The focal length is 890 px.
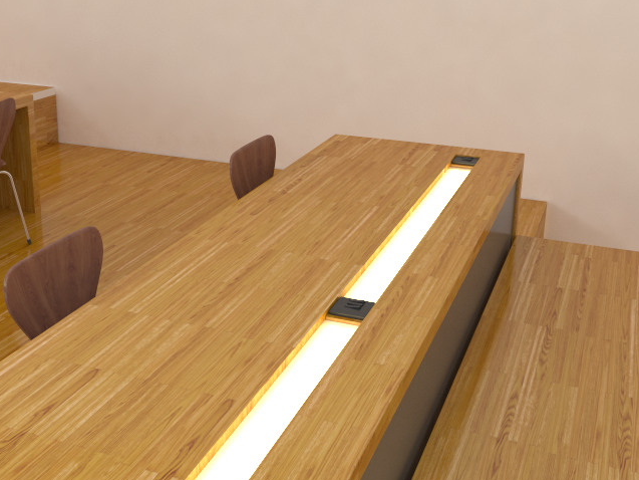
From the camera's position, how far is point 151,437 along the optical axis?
60.4 inches

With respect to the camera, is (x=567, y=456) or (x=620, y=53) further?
(x=620, y=53)

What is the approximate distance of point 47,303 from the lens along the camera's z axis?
6.94ft

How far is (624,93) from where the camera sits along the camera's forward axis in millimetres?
4587

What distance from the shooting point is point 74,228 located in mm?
4267

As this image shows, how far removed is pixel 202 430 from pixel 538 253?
6.68 ft

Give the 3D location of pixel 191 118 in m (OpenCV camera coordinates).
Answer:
(-0.80, -0.75, 5.46)

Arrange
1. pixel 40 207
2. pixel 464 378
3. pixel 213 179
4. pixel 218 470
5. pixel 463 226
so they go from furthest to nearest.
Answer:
1. pixel 213 179
2. pixel 40 207
3. pixel 463 226
4. pixel 464 378
5. pixel 218 470

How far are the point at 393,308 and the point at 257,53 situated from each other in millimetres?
3395

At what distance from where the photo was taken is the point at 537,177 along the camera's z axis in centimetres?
487

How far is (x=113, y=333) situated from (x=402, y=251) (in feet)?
2.95

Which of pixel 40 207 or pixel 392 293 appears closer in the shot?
pixel 392 293

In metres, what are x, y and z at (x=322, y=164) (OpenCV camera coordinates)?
(0.01, -0.27, 3.22)

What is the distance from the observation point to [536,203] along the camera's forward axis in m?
4.85

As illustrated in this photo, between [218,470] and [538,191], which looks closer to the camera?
[218,470]

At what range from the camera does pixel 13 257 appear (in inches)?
153

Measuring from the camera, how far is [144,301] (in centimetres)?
205

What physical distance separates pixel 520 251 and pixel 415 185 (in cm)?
57

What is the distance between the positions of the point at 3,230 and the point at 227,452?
9.92 ft

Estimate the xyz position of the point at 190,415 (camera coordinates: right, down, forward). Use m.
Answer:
(-0.23, 0.31, 1.60)

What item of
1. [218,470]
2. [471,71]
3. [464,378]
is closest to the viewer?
[218,470]

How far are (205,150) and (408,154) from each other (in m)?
2.37

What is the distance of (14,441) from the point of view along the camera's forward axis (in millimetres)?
1505
